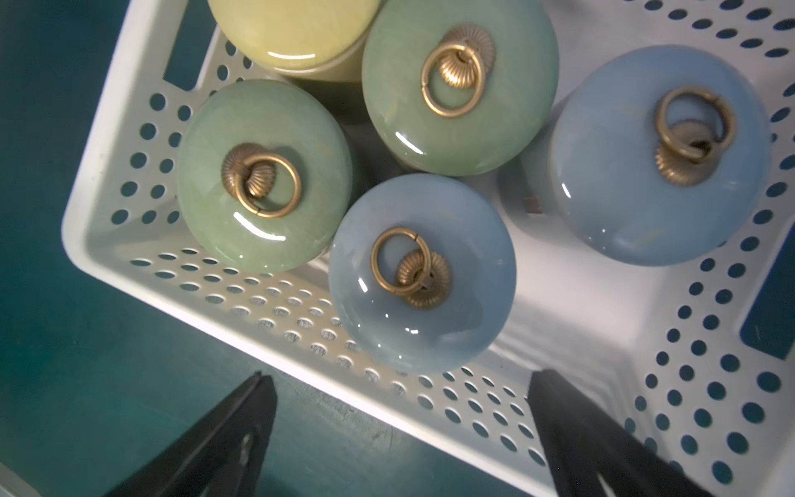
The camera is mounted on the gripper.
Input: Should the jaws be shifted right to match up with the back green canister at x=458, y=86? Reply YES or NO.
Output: YES.
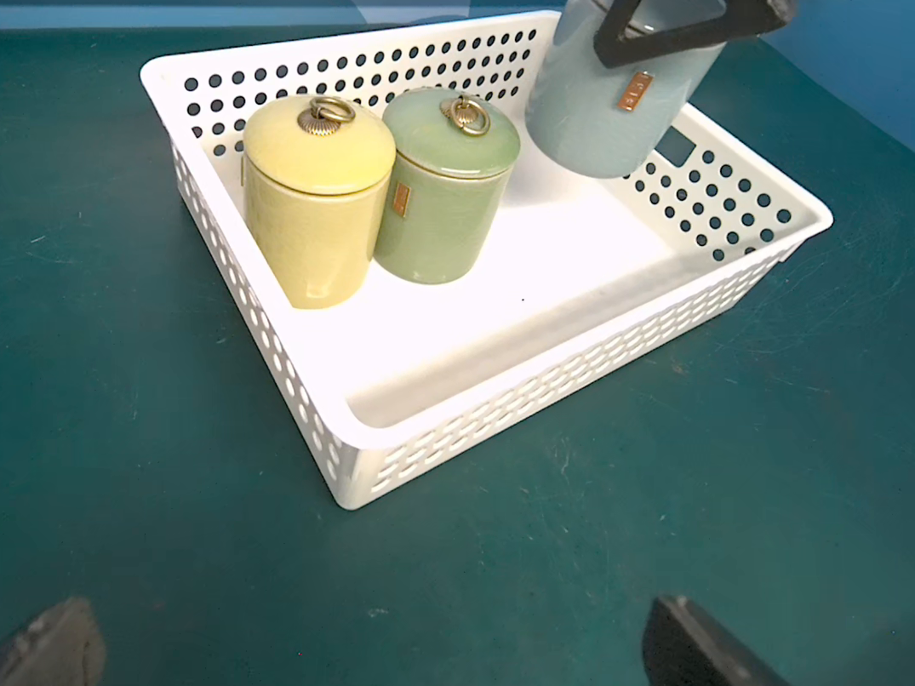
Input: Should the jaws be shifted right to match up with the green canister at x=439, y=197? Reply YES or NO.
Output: YES.
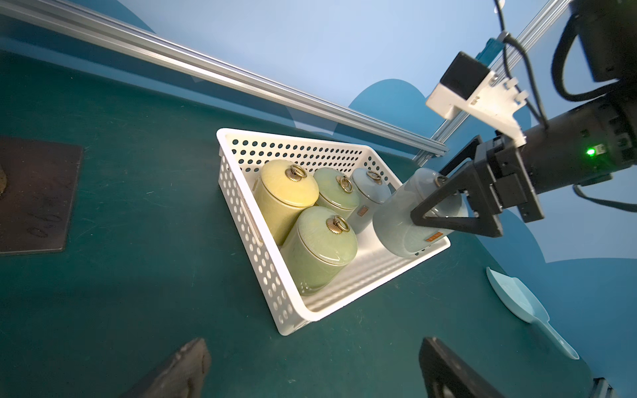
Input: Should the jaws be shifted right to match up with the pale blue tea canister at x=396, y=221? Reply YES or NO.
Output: YES.
